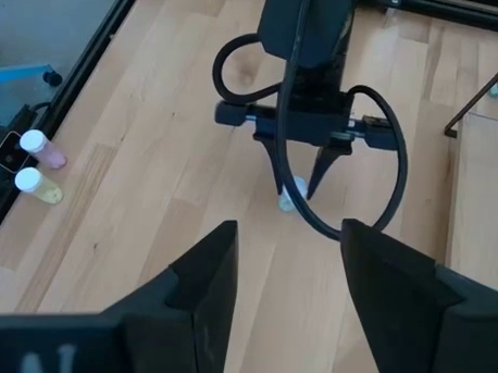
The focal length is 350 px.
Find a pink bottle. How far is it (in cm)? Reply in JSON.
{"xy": [36, 144], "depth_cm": 40.3}
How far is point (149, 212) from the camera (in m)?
0.436
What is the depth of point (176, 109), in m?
0.494
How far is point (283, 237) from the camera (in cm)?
42.4
